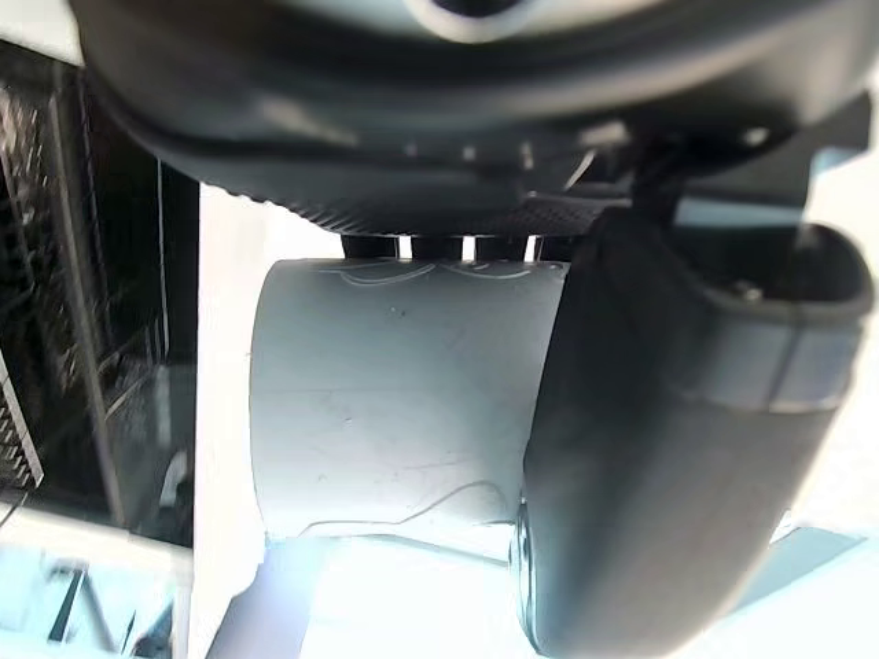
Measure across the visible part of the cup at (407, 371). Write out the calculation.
Real size ≈ 5.2 cm
Opposite edges: (407, 261), (407, 516)
Size in pixels = 516 − 261 = 255 px
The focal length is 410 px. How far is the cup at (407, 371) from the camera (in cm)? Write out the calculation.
Distance from the camera = focal length × real size / size in pixels = 410 × 5.2 / 255 = 8.4 cm
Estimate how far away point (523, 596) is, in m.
0.076
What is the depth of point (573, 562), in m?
0.062
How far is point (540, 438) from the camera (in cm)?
6.9
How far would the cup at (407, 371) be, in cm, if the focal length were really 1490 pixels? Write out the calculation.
Distance from the camera = focal length × real size / size in pixels = 1490 × 5.2 / 255 = 30.4 cm
